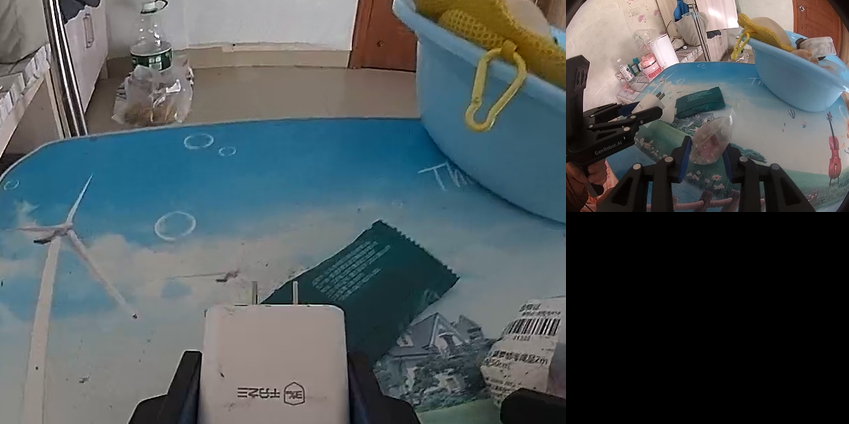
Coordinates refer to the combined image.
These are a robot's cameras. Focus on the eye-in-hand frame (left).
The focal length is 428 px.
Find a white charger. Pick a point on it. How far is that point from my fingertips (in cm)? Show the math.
Where the fingertips would meet: pixel (270, 364), depth: about 13.1 cm
White charger: pixel (274, 387), depth: about 10.2 cm
Ahead = object depth - fingertip depth = 10.2 - 13.1 = -2.9 cm
Right of the fingertips: about 0.1 cm
Down from the fingertips: about -0.2 cm
Straight-line distance = sqrt(ahead^2 + right^2 + down^2) = sqrt((-2.9)^2 + 0.1^2 + (-0.2)^2) = 2.9 cm
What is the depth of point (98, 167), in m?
0.250
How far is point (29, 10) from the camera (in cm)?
59.2
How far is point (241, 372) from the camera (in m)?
0.104
